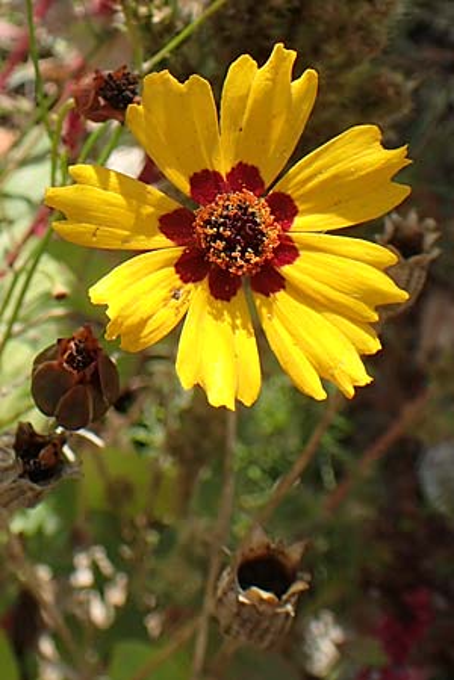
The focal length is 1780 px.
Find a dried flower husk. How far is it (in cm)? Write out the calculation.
Pixel: (261, 591)
Opposite edges: (244, 642), (276, 543)
Span in the image = sqrt((276 - 244)^2 + (642 - 543)^2) = 104 px
Physical span: about 1.0 cm
Distance = focal length * physical span / span in the image = 1780 * 1.0 / 104 = 17.1 cm
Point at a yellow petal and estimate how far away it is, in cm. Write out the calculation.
Pixel: (264, 112)
Opposite edges: (251, 163), (282, 46)
Span in the image = sqrt((282 - 251)^2 + (163 - 46)^2) = 121 px
Physical span: about 1.2 cm
Distance = focal length * physical span / span in the image = 1780 * 1.2 / 121 = 17.7 cm
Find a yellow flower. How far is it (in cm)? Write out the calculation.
Pixel: (242, 231)
Opposite edges: (146, 77), (348, 395)
Span in the image = sqrt((348 - 146)^2 + (395 - 77)^2) = 377 px
Physical span: about 3.7 cm
Distance = focal length * physical span / span in the image = 1780 * 3.7 / 377 = 17.5 cm
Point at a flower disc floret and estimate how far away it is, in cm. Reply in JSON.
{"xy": [236, 231], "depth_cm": 17.8}
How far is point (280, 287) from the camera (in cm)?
17.7
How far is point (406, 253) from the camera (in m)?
0.184
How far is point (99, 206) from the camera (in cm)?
17.0
